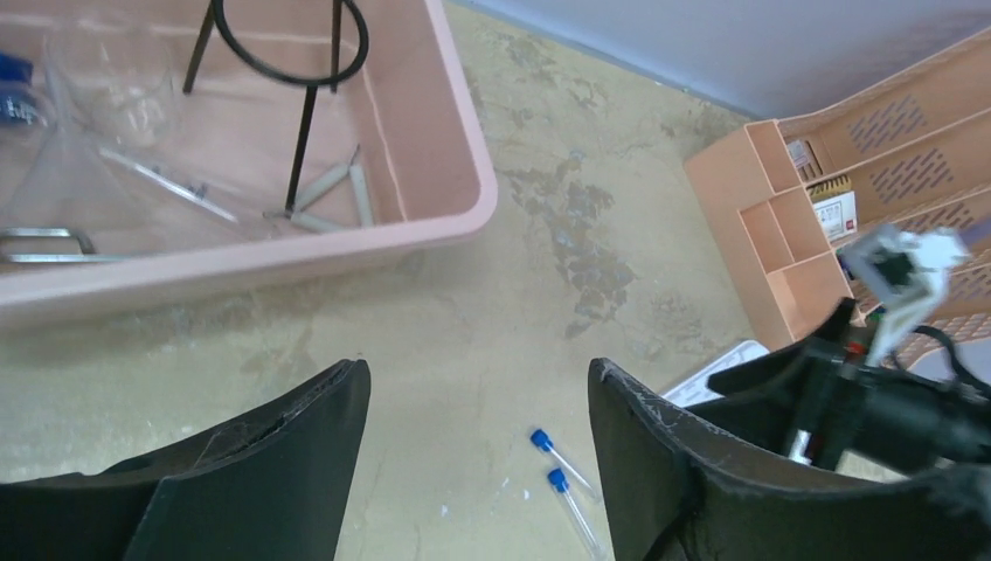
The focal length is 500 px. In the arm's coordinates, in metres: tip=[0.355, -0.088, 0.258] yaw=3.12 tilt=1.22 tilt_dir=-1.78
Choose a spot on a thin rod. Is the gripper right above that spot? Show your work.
Thin rod: at (170, 188)
Spot straight below the gripper: (331, 424)
Offset right in the picture ~ -0.124 m
Offset up in the picture ~ 0.146 m
Picture right, in the arm's axes = (cos(yaw), sin(yaw)) = (cos(3.12), sin(3.12)) = (-1.000, 0.022)
Picture up, in the arm's axes = (-sin(yaw), cos(yaw)) = (-0.022, -1.000)
Move = offset right * picture right + offset up * picture up = -0.124 * (-1.000, 0.022) + 0.146 * (-0.022, -1.000) = (0.121, -0.149) m
New position = tip + move = (0.355, -0.088) + (0.121, -0.149) = (0.476, -0.237) m
Distance to move = sqrt(0.121**2 + (-0.149)**2) = 0.192 m
Lined up (within 0.02 m)? 0.192 >= 0.02, so no
